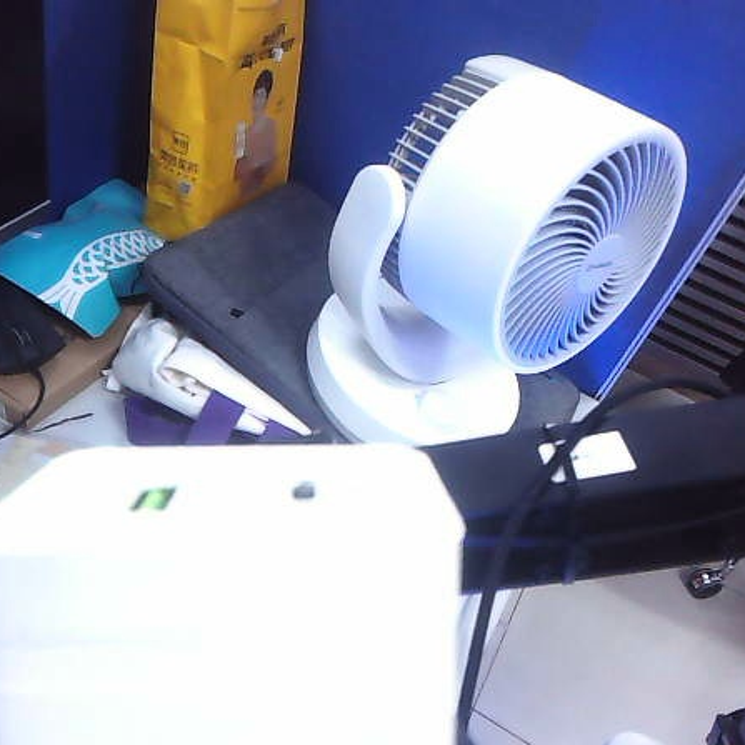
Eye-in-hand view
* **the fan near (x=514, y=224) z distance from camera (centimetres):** 47.7
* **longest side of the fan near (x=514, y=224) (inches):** 12.7
